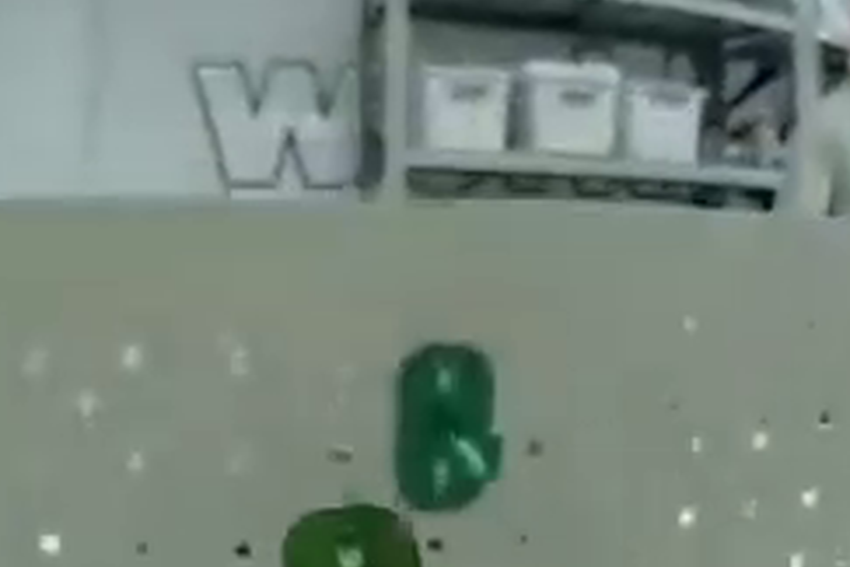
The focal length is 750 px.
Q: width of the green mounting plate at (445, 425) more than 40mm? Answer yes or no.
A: no
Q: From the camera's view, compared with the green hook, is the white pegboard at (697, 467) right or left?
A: right
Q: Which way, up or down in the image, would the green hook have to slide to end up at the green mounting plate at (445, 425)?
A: up
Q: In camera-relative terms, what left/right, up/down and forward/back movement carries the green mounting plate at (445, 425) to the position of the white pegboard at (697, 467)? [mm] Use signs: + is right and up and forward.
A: +77, -18, +12
